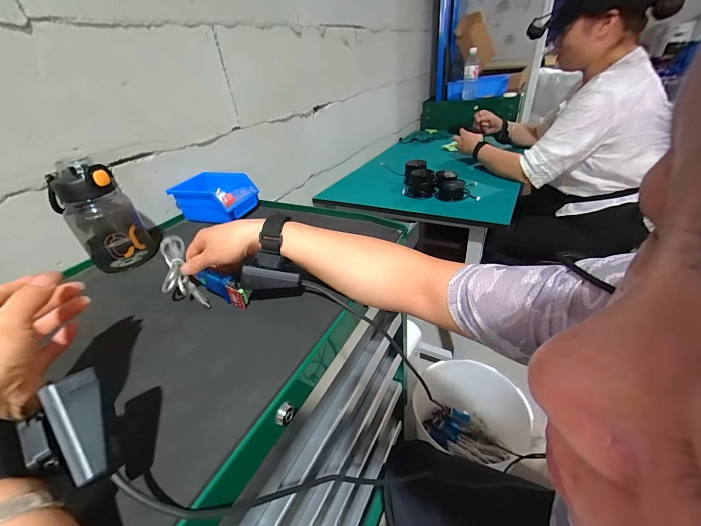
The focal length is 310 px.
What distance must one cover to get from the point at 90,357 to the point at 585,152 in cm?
116.6

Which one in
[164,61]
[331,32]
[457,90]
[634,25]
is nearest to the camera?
[164,61]

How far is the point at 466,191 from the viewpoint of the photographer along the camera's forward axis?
92.7 cm

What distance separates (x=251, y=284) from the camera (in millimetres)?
365

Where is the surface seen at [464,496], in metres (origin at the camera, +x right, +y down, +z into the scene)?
(0.206, 0.422, 0.553)

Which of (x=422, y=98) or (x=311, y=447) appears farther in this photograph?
(x=422, y=98)

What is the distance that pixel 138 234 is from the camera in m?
0.52

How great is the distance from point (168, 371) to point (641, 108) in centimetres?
116.7

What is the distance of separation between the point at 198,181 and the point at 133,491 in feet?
1.99

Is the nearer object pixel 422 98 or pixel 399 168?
pixel 399 168

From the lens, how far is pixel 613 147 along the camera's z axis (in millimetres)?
854

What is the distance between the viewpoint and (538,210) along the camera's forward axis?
3.833 feet

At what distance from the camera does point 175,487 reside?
222 millimetres

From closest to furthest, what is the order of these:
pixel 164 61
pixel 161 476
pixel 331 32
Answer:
1. pixel 161 476
2. pixel 164 61
3. pixel 331 32

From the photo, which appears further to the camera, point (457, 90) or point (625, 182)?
point (457, 90)

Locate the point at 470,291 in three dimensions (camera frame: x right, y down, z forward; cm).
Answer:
(12.2, 2.8, 30.9)

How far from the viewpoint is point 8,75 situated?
421 mm

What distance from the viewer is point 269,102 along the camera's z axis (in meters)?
1.10

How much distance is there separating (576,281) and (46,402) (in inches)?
15.20

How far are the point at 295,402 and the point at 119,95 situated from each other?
60.5 centimetres

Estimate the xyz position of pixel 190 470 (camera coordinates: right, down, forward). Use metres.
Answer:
(-0.121, 0.157, 0.230)

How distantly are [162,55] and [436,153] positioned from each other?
1031 mm

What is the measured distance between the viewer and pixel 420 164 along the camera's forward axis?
100.8 cm
